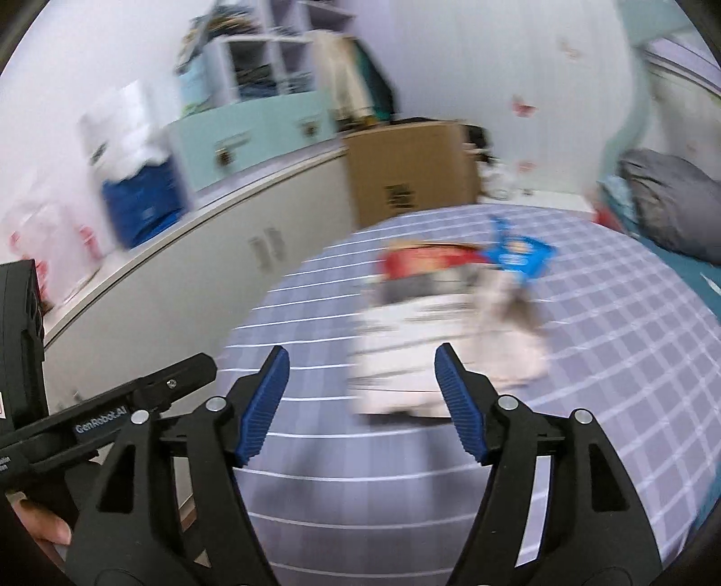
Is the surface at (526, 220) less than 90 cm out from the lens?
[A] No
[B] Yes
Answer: [B] Yes
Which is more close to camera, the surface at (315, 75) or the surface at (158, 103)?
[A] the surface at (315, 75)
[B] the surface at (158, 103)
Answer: [B] the surface at (158, 103)
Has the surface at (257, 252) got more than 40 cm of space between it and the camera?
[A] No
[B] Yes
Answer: [B] Yes
